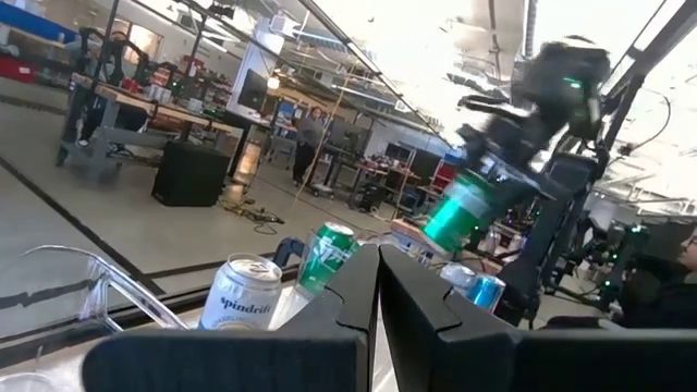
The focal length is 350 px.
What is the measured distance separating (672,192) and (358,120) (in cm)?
363.3

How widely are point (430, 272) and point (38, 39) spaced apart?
4.930 m

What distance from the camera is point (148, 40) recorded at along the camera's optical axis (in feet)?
12.221

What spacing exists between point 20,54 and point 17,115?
64.3 centimetres

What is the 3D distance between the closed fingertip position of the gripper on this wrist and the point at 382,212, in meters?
4.940

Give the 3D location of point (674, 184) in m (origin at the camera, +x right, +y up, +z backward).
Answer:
(3.400, 0.154, -3.662)

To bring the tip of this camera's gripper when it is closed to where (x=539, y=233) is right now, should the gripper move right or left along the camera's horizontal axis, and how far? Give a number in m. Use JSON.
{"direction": "right", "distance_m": 0.353}

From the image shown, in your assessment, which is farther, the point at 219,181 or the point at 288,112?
the point at 288,112

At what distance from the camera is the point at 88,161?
3.198 meters

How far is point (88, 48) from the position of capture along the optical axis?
10.523ft

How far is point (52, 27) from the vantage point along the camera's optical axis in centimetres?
352.3

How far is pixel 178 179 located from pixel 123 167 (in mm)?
748

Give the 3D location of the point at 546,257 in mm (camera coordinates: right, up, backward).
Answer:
(389, -116, -697)

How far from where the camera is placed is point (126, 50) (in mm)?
3269

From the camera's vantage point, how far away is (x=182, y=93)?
3466mm

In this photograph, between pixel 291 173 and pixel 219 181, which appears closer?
pixel 219 181

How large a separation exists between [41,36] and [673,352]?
4.974m

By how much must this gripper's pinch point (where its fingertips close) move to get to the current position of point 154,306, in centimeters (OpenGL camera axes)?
(-15.7, -6.1, -15.2)

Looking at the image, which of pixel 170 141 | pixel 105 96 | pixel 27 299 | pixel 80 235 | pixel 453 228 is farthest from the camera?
pixel 170 141

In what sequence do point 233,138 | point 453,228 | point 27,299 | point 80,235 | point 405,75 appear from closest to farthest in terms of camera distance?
point 27,299 < point 453,228 < point 80,235 < point 233,138 < point 405,75

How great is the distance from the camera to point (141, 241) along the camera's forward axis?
8.289ft

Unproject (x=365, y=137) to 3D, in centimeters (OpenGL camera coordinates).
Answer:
(20.4, 85.3, -490.5)

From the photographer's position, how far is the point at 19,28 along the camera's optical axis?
3.438 metres

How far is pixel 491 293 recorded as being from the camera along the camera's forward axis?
627mm

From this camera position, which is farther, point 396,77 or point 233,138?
point 396,77

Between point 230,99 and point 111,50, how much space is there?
1344mm

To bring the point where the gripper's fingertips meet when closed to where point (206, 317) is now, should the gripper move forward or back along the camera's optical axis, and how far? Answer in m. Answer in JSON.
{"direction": "forward", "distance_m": 0.225}
